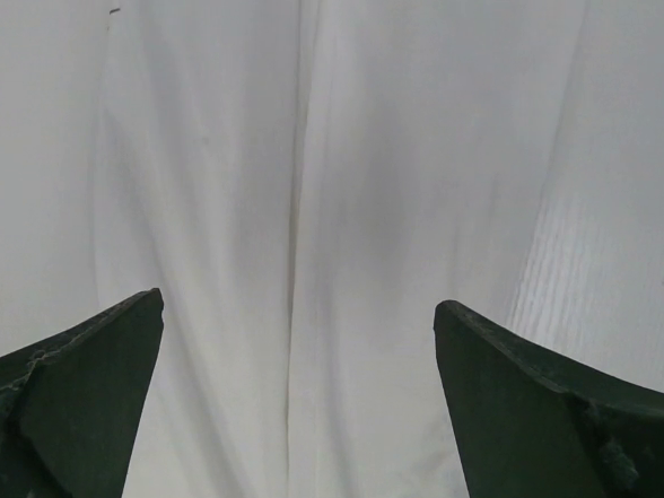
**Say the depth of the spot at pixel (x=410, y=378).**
It's roughly 0.253 m from the lens.

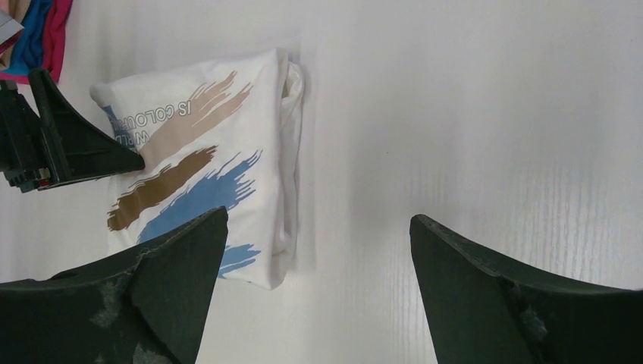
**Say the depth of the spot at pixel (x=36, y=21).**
It's roughly 0.438 m from the lens.

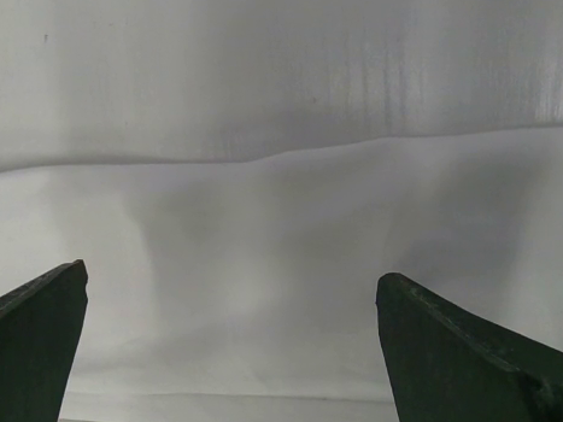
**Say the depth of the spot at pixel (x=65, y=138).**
It's roughly 0.185 m from the lens.

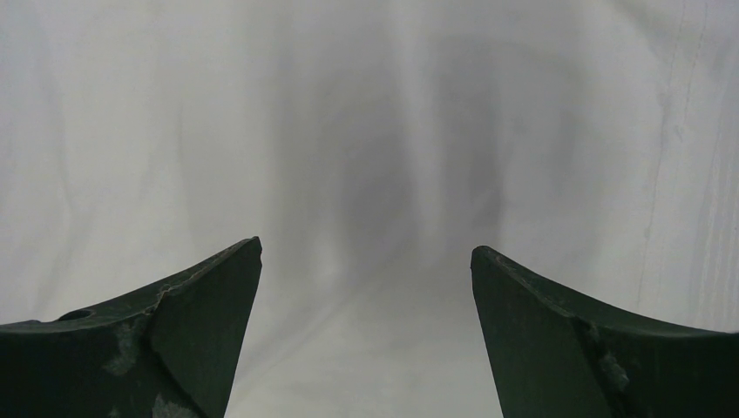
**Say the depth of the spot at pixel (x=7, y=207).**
It's roughly 0.211 m from the lens.

